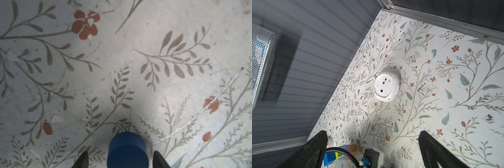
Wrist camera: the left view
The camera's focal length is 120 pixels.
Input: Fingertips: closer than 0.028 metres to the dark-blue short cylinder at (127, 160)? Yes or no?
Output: yes
